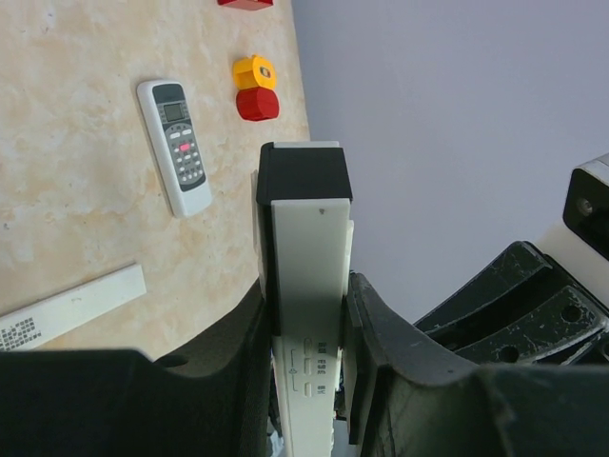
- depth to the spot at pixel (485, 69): 0.688 m.
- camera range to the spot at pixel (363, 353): 0.096 m.
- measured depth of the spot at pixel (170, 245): 0.414 m.
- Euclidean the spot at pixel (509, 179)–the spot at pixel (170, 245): 0.588 m.
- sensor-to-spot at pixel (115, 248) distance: 0.351 m.
